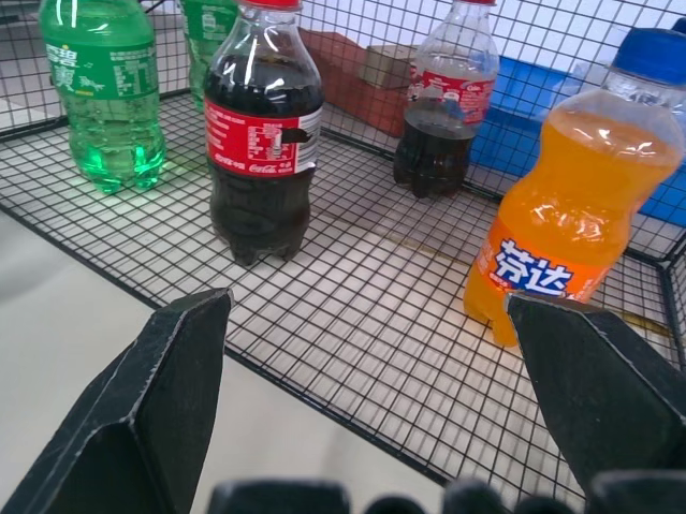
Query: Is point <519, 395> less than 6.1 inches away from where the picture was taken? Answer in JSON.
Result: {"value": false}
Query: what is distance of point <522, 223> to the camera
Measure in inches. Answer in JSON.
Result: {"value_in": 8.6}
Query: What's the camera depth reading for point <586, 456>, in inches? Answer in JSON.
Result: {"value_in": 3.0}
